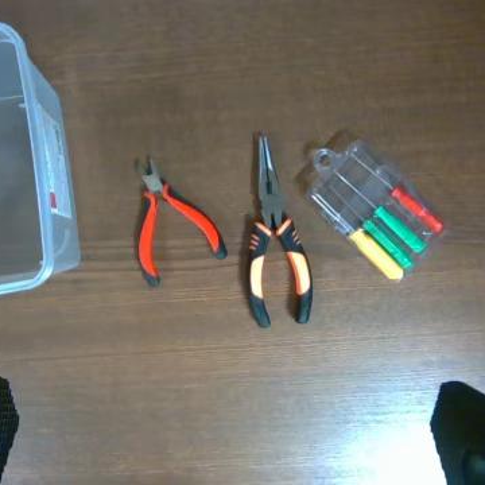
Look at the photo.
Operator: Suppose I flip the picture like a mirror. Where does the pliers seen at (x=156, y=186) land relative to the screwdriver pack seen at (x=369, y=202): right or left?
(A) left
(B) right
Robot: B
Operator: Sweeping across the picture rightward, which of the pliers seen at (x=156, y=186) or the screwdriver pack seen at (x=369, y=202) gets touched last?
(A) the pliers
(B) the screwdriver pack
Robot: B
